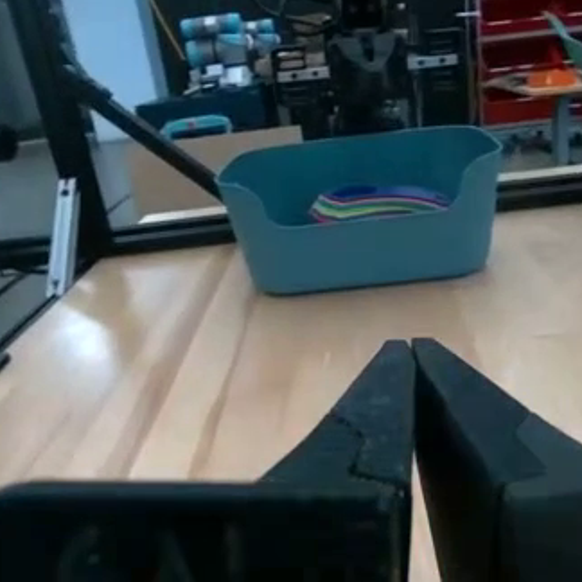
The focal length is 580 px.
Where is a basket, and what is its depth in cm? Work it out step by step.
Pixel: (308, 257)
Edge pixels: (231, 224), (494, 196)
Size in pixels = √((494 − 231)² + (224 − 196)²) = 264 px
True size ≈ 23.6 cm
Depth = focal length × true size / size in pixels = 580 × 23.6 / 264 = 51.8 cm
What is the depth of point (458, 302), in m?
0.514
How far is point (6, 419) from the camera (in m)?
0.427
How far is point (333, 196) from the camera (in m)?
0.594
